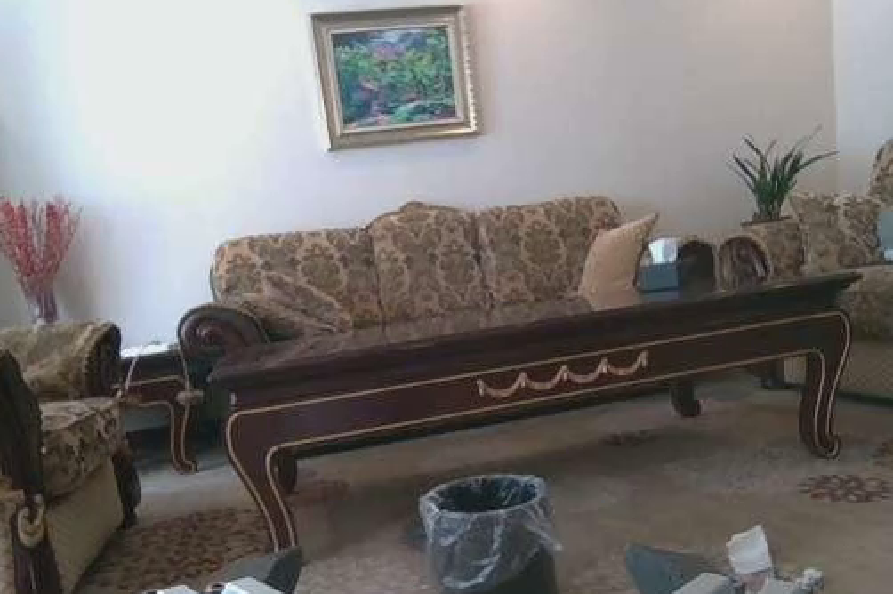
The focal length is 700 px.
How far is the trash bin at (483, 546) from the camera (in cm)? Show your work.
True size ≈ 21.9 cm
Opposite edges: (427, 546), (559, 546)
Size in the image = 559 − 427 = 132 px
Distance = focal length × true size ÷ size in the image = 700 × 21.9 ÷ 132 = 116.1 cm
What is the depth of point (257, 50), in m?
3.418
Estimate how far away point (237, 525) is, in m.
2.094
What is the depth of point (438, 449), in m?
2.682
